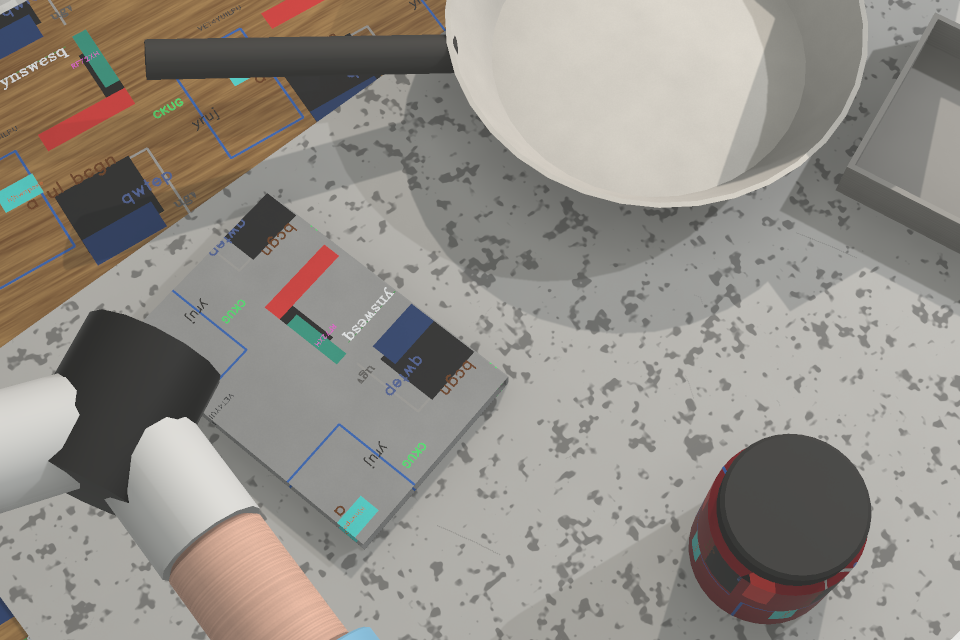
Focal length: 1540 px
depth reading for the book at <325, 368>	825 mm
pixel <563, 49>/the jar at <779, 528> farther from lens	pixel <563, 49>
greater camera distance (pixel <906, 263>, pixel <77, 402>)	pixel <906, 263>
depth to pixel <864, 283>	859 mm
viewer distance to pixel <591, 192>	829 mm
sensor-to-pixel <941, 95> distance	901 mm
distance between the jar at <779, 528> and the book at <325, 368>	260 mm
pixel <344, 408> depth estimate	817 mm
